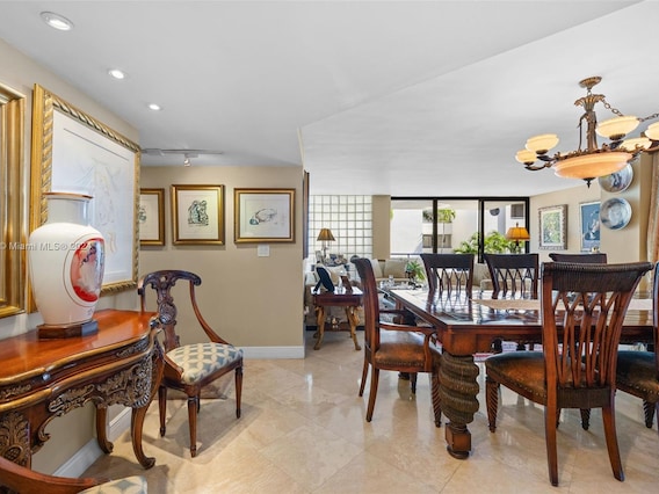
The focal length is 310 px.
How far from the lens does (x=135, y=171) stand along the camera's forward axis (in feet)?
7.05

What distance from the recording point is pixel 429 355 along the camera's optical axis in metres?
2.07

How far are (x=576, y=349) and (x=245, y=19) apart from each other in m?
2.12

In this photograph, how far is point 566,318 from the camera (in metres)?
1.61

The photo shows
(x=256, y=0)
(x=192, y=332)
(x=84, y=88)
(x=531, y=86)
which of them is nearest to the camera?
(x=256, y=0)

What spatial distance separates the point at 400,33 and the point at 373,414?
7.27 ft

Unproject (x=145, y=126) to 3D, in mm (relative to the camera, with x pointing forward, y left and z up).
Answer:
(2164, 1312, 853)

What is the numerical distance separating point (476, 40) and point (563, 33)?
0.73 metres

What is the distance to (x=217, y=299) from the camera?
3.23 m

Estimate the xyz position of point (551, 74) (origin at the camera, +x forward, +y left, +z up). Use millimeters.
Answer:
(2087, -1416, 1105)

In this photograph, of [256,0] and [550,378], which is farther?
[550,378]

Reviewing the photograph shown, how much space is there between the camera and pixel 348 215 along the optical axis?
7.52 meters

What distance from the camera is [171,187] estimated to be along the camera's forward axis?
3.17 m

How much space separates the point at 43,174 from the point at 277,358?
2.54 meters

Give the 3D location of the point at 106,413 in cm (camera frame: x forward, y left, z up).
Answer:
(176, 130, -97)

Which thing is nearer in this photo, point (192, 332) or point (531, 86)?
point (531, 86)

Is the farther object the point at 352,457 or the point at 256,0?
the point at 352,457

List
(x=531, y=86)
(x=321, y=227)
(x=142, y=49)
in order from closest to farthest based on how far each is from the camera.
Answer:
(x=142, y=49)
(x=531, y=86)
(x=321, y=227)

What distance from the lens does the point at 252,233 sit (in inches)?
128

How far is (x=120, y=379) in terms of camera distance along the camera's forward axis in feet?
3.79

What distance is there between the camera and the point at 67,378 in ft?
3.18

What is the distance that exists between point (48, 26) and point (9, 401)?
130cm

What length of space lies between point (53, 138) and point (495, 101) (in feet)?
9.33
